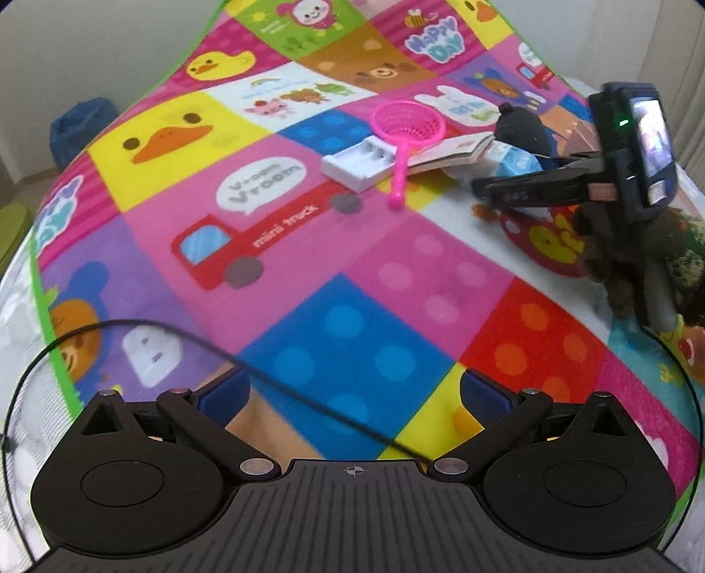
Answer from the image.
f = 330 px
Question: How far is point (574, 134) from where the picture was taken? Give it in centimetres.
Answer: I'd estimate 35.3 centimetres.

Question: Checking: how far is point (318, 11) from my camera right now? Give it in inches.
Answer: Estimated at 19.5 inches.

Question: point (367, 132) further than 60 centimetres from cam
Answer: nope

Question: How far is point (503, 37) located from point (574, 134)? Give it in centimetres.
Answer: My estimate is 44.5 centimetres.

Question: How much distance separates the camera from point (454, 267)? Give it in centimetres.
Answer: 24.3 centimetres or so.

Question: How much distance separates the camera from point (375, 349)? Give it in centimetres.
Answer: Roughly 19.8 centimetres from the viewpoint.

